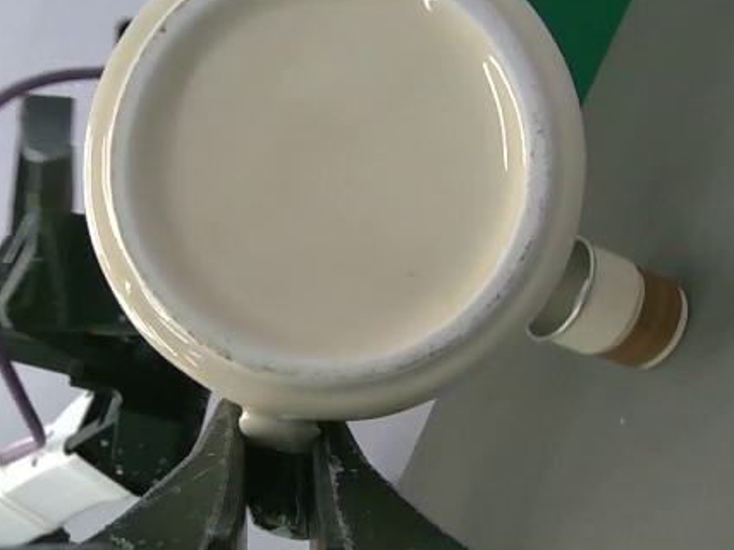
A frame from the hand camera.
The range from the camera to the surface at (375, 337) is 4.1 inches.
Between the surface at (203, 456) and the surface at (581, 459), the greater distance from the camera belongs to the surface at (581, 459).
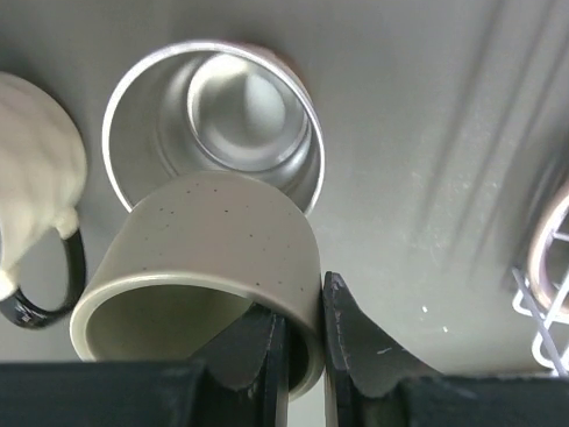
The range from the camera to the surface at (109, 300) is 5.0 inches.
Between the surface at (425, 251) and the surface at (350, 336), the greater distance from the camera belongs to the surface at (425, 251).
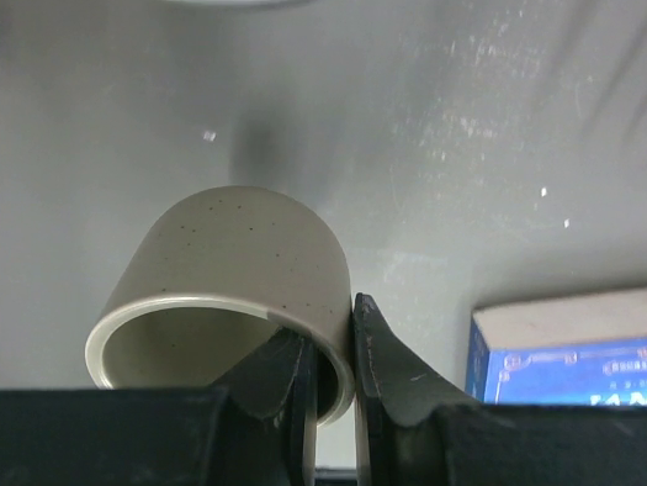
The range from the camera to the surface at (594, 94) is 6.5 inches.
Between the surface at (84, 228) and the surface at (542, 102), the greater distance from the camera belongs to the surface at (84, 228).
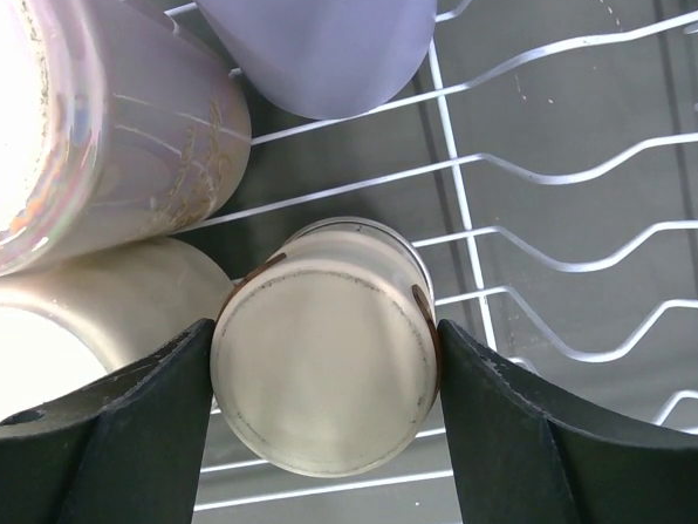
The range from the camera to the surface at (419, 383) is 4.9 inches.
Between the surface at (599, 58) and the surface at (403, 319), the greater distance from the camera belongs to the surface at (599, 58).
